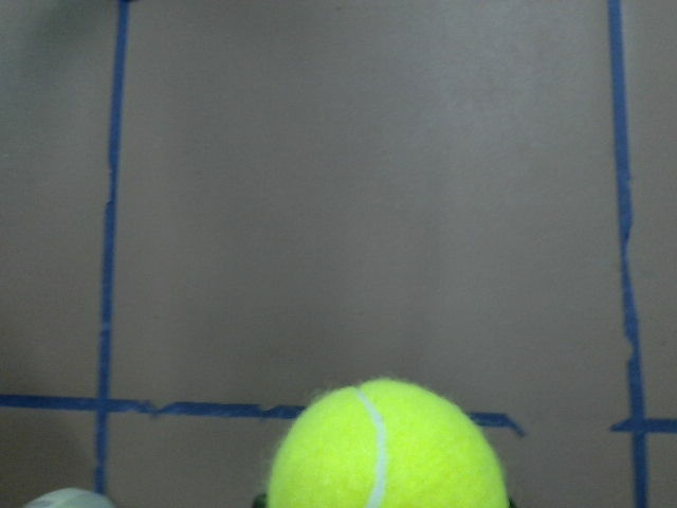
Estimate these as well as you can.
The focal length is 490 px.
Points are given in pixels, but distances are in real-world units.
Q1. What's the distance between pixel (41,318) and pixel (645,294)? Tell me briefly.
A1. approx 467 millimeters

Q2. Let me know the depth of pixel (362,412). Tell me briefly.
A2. About 134 millimeters from the camera.

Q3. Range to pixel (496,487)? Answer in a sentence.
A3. It's about 134 millimeters away.

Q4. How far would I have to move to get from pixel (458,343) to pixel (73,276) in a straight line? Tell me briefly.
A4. approx 312 millimeters

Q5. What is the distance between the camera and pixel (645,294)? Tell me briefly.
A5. Depth: 351 millimeters.

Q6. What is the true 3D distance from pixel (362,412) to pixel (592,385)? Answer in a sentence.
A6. I get 280 millimeters.

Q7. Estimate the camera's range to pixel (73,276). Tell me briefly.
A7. Depth: 401 millimeters.

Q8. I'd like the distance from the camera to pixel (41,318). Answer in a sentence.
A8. The camera is 400 millimeters from pixel (41,318).

